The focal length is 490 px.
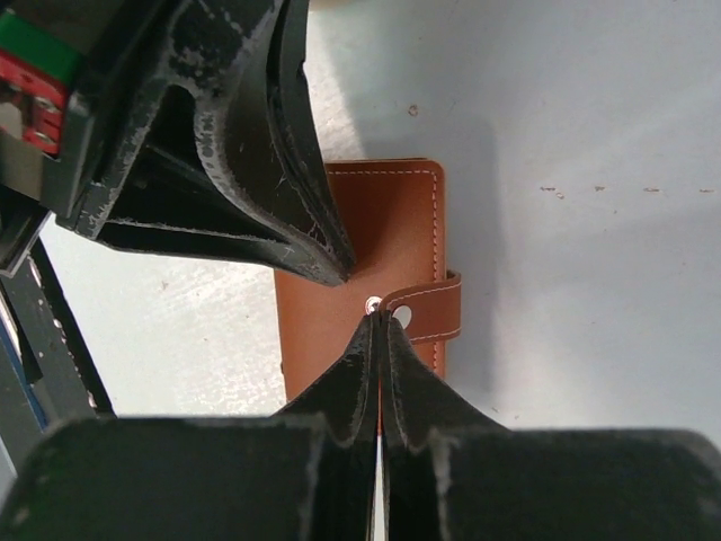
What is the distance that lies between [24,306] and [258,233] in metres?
0.27

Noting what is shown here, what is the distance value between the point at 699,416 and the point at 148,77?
185mm

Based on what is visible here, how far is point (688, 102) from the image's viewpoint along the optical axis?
0.14 m

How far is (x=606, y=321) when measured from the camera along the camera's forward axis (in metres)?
0.16

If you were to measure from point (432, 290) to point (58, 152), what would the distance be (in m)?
0.11

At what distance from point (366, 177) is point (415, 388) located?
0.10 m

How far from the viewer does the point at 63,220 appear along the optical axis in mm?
128

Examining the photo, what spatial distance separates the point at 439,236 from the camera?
0.16 m

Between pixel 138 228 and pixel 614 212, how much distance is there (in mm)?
147

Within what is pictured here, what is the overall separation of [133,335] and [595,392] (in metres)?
0.24

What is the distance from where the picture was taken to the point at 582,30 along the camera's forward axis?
148 mm

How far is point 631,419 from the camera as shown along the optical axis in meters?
0.17

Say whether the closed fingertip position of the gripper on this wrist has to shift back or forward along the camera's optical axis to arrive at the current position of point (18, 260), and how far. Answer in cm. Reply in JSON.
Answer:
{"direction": "back", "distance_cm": 3.0}

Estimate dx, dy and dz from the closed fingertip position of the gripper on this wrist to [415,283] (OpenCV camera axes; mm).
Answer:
(13, -12, 21)

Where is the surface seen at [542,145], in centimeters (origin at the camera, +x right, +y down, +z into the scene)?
(6.2, -4.2, 16.1)

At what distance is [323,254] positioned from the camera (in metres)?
0.15

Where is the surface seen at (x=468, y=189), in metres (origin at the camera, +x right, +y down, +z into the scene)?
(0.040, -0.029, 0.176)

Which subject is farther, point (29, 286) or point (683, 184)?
point (29, 286)

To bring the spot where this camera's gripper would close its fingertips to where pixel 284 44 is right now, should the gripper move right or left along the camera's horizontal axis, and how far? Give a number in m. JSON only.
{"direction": "left", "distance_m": 0.021}

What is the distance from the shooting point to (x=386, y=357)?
0.11m

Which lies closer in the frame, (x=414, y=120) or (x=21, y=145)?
(x=21, y=145)

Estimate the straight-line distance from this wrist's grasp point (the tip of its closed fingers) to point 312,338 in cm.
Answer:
5.3

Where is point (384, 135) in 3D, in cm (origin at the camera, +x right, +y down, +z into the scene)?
(1.0, -5.2, 18.6)

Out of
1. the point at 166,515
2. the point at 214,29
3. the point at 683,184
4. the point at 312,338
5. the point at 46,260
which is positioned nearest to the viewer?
the point at 166,515

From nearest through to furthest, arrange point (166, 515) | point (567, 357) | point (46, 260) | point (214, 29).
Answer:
point (166, 515) → point (214, 29) → point (567, 357) → point (46, 260)

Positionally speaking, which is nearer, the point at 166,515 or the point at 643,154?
the point at 166,515

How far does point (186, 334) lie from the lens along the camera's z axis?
26.2cm
